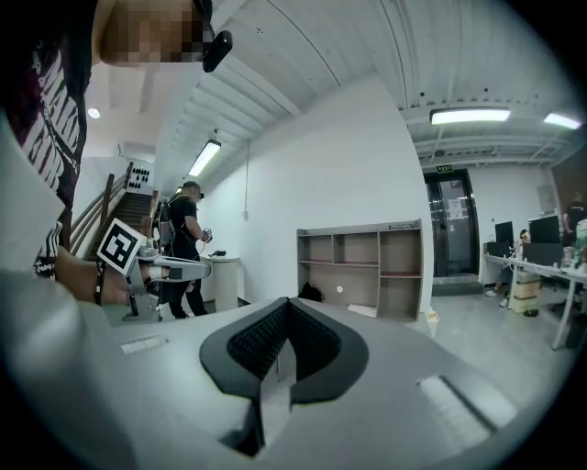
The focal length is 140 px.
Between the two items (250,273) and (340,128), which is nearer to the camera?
(340,128)

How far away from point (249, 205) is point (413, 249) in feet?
6.00

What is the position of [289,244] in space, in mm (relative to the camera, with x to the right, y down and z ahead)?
(-31, 133, 1369)

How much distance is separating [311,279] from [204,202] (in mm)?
3514

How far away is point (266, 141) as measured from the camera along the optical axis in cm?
172.7

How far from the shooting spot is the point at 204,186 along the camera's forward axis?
342.4cm

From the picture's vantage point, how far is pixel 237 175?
2.16 meters

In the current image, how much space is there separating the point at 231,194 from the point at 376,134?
2.20m

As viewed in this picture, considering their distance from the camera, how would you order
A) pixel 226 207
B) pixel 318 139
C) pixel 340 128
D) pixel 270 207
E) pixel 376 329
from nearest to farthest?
pixel 376 329 → pixel 340 128 → pixel 318 139 → pixel 270 207 → pixel 226 207

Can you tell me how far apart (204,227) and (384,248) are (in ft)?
12.12

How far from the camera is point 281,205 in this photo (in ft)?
4.82

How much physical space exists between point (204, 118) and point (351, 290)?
8.770 feet

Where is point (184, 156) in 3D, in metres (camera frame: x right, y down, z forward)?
(-2.101, -1.461, 2.106)

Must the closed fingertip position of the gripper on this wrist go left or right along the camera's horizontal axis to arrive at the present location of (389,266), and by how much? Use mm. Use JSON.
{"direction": "right", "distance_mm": 662}

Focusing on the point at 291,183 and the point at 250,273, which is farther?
the point at 250,273

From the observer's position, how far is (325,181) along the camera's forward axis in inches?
45.19

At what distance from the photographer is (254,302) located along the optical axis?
5.564ft

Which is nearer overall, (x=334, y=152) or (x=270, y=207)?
(x=334, y=152)

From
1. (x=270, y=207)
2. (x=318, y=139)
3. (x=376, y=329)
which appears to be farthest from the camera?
(x=270, y=207)

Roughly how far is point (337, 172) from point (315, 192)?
0.851 feet

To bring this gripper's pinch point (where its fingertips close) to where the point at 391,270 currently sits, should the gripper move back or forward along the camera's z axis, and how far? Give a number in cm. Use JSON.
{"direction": "forward", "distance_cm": 69.2}

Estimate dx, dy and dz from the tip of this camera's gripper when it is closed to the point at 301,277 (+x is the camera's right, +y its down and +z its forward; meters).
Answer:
(0.081, 0.337, 1.020)

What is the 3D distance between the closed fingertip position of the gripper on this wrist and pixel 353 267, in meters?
1.00

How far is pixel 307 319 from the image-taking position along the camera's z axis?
83mm

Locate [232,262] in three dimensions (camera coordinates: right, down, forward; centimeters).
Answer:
(-71.7, 36.9, 156.0)

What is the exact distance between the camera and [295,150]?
1379 millimetres

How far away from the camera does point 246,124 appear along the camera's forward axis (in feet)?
5.57
